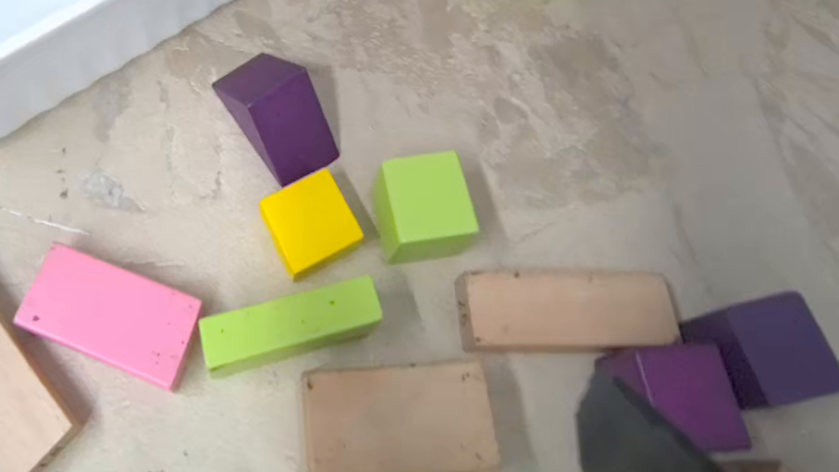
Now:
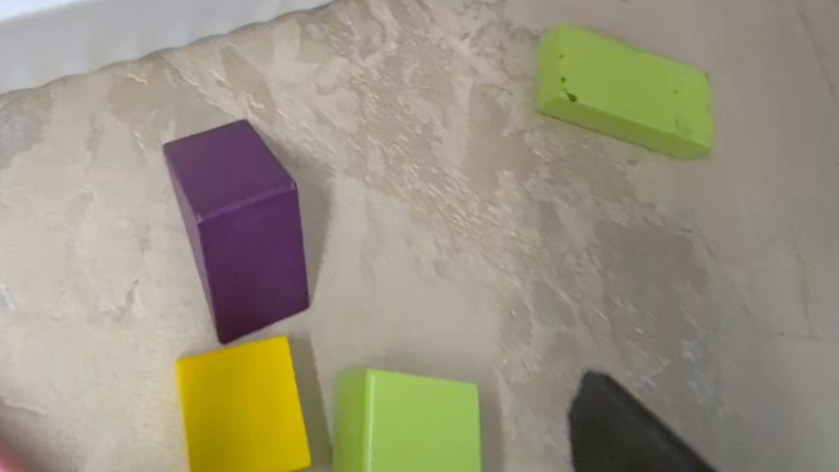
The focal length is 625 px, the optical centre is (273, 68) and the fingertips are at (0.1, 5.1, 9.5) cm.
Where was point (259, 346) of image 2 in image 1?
[310, 178]
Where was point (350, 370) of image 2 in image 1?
[374, 176]
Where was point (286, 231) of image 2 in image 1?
[309, 104]
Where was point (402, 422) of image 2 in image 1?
[410, 183]
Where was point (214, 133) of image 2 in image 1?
[244, 66]
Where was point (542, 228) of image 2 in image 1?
[490, 62]
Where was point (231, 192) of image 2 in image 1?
[265, 85]
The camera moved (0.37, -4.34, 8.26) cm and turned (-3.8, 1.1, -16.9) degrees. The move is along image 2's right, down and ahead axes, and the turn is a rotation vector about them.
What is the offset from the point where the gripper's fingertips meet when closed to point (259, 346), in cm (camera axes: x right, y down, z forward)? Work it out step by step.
In image 1: (310, 178)
Lens distortion: small
Corrected for the turn = (310, 178) rotated by (3.8, -1.1, 16.9) degrees = (271, 140)
Parallax in y = 140 − 346 = -206 px
Pixels from centre = 140 − 68 = 72 px
Depth = (focal length × move down − pixels from centre × move ahead) ÷ parallax = (625 × (-4.34) − 72 × 8.26) ÷ (-206) = (-2712.5 − 594.72) ÷ (-206) = -3307.22 ÷ (-206) = 16.1 cm
Right of the camera ≈ -0.3 cm
Down from the camera ≈ 6.7 cm
Offset = (right, down, depth) − fingertips = (-0.3, 6.7, 16.1) − (0.1, 5.1, 9.5) = (-0.4, 1.6, 6.6) cm
Is that point where the fingertips would close? no
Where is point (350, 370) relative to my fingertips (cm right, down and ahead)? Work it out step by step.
In image 1: (374, 176)
Lens distortion: small
Corrected for the turn = (374, 176) rotated by (3.8, -1.1, 16.9) degrees = (332, 157)
Parallax in y = 157 − 370 = -213 px
Pixels from centre = 157 − 68 = 89 px
Depth = (focal length × move down − pixels from centre × move ahead) ÷ parallax = (625 × (-4.34) − 89 × 8.26) ÷ (-213) = (-2712.5 − 735.14) ÷ (-213) = -3447.64 ÷ (-213) = 16.2 cm
Right of the camera ≈ 2.0 cm
Down from the camera ≈ 7.3 cm
Offset = (right, down, depth) − fingertips = (2.0, 7.3, 16.2) − (0.1, 5.1, 9.5) = (1.9, 2.2, 6.7) cm
Is that point where the fingertips would close? no
